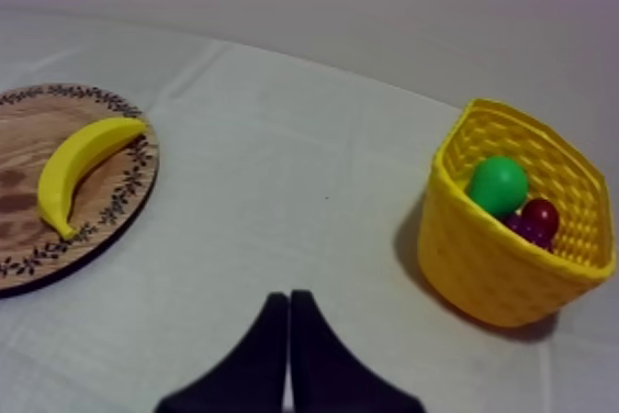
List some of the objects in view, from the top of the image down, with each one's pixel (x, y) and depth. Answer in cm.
yellow banana: [88, 146]; 34.6 cm
green ball: [498, 185]; 40.0 cm
red ball: [540, 213]; 39.8 cm
purple grape bunch: [533, 234]; 36.8 cm
yellow woven basket: [497, 278]; 29.1 cm

